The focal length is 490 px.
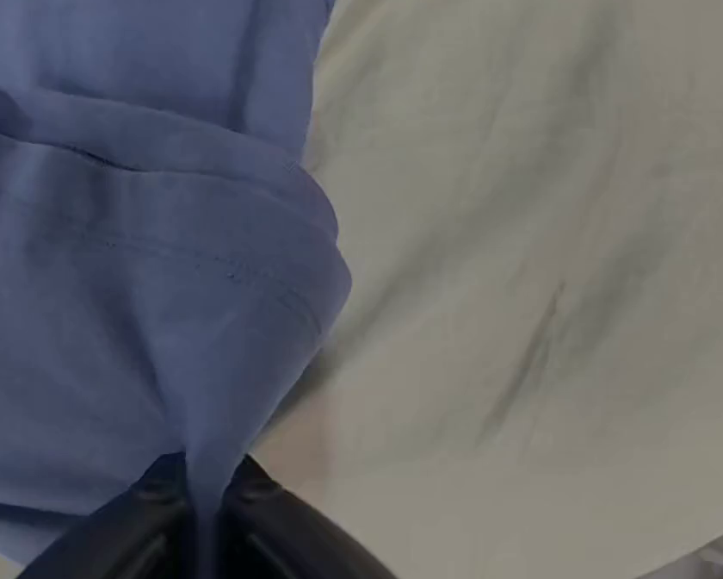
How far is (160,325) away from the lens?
0.398ft

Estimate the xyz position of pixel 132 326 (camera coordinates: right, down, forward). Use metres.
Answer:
(-0.061, 0.011, 0.121)

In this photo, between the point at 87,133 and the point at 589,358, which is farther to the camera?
the point at 589,358

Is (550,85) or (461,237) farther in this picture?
(550,85)

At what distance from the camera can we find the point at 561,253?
15.1cm

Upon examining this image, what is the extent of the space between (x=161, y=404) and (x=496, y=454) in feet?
0.31

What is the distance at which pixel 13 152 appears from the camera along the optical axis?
0.12 m

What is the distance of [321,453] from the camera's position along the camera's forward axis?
125mm

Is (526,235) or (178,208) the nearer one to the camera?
(178,208)

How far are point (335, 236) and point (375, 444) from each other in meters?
0.06

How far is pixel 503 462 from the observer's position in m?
0.14

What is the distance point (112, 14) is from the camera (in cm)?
13.6

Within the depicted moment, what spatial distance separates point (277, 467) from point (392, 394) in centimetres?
3.6

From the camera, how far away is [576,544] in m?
0.14

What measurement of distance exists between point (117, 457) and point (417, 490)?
8.1cm

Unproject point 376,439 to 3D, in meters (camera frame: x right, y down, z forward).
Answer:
(0.005, 0.040, 0.129)

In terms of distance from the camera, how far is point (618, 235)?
157mm

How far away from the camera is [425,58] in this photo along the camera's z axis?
6.18 inches

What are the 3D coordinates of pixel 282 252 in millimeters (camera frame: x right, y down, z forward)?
(-21, -10, 129)

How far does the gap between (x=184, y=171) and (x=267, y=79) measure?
0.04m

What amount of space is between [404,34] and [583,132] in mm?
73
